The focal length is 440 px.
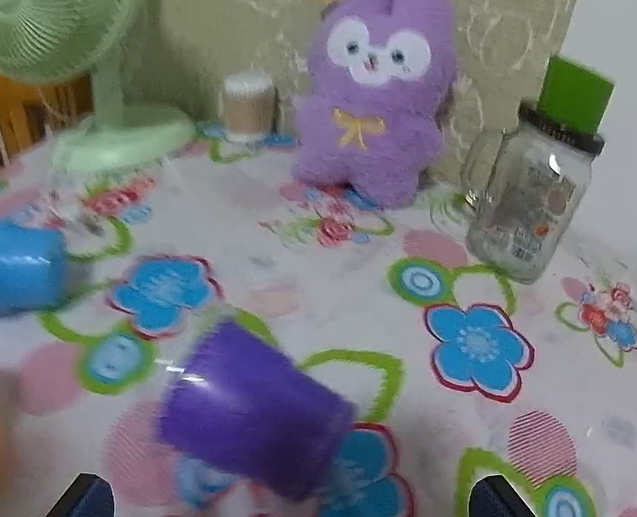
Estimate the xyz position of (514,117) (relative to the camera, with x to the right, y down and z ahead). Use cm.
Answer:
(20.1, -15.5, 40.8)

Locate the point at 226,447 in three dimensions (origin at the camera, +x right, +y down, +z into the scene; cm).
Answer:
(-3.7, 7.4, 15.9)

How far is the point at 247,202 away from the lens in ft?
1.249

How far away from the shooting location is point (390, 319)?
0.944ft

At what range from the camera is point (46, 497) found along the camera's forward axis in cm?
16.1

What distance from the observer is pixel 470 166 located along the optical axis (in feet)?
1.478

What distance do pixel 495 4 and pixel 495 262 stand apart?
257 mm

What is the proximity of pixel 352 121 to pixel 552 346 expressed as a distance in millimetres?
242

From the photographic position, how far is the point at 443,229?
389 mm

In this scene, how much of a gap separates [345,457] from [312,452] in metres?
0.055

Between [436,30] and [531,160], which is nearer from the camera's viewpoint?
[531,160]

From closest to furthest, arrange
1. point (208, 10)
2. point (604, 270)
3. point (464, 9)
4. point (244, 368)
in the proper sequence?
point (244, 368), point (464, 9), point (604, 270), point (208, 10)

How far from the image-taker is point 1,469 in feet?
0.542

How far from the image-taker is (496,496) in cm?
9.0

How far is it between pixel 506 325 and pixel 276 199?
8.68 inches

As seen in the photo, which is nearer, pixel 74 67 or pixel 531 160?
pixel 531 160

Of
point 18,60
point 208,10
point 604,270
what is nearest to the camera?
point 18,60

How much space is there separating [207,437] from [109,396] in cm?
9.1

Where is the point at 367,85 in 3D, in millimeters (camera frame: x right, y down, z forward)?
(43, -150, 354)

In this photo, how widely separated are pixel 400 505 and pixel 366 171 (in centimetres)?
27.9

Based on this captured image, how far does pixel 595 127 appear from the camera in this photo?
26.4cm

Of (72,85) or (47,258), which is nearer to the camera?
(47,258)

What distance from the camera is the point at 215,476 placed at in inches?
7.36
